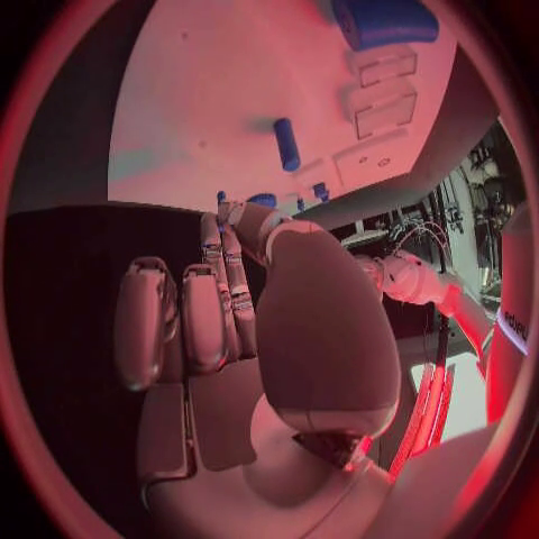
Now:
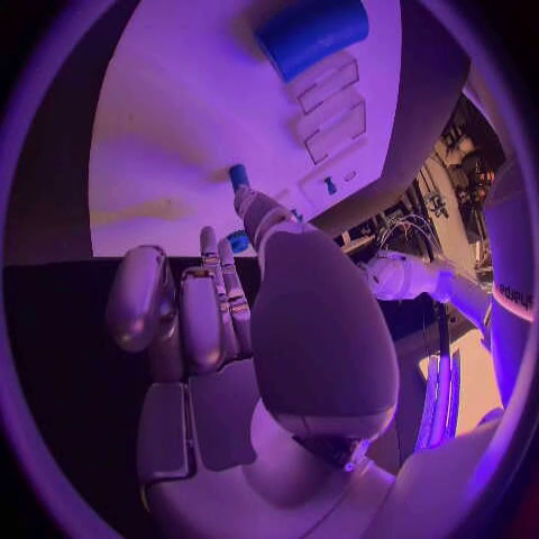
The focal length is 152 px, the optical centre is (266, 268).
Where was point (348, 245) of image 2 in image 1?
[361, 234]
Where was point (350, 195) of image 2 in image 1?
[378, 183]
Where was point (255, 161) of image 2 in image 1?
[301, 120]
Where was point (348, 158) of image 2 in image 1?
[387, 144]
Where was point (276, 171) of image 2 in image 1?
[318, 137]
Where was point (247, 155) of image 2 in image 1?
[295, 112]
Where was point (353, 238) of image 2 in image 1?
[366, 229]
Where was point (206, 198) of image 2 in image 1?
[242, 148]
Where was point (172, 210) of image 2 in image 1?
[203, 155]
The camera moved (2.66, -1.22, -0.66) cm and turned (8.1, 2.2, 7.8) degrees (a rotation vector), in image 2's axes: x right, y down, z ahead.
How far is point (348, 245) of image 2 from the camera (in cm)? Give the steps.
Match in image 1: (361, 234)
Lens distortion: too large to triangulate
Estimated depth ~ 147.1 cm
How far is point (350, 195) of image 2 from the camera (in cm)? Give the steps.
Match in image 1: (378, 183)
Lens distortion: too large to triangulate
Estimated depth ~ 30.5 cm
